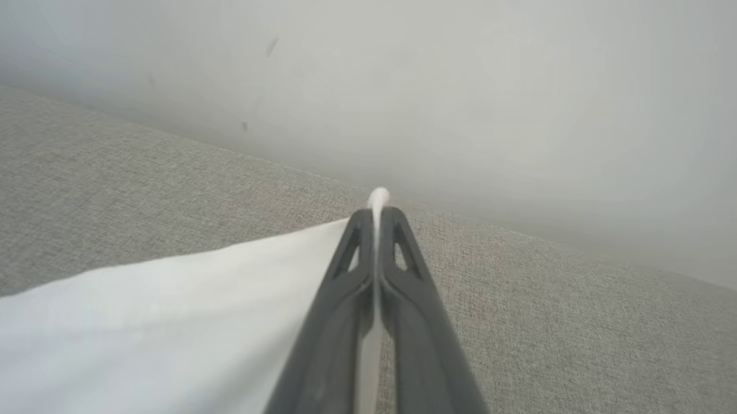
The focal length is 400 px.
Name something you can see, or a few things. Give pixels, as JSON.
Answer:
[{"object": "white sleeve", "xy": [119, 340]}]

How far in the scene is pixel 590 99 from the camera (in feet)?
0.898

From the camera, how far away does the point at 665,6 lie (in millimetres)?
224

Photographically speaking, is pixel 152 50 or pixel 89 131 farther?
pixel 152 50

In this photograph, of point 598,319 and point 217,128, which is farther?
point 217,128

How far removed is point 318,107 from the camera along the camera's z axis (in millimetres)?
340

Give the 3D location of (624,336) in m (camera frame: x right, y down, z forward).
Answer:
(0.113, 0.057, 0.165)

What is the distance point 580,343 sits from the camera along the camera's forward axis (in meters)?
0.159

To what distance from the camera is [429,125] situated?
0.324 metres

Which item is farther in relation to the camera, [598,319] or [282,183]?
[282,183]

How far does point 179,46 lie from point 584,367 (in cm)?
36.3

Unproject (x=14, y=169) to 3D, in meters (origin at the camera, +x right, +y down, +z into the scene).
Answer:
(-0.163, -0.017, 0.187)

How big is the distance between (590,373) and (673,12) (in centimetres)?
22.2

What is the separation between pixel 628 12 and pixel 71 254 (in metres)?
0.319

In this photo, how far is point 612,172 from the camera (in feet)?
1.000

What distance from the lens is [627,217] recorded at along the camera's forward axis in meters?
0.328

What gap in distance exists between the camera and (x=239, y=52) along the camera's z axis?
32.6cm

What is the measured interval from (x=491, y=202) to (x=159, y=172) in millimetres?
266
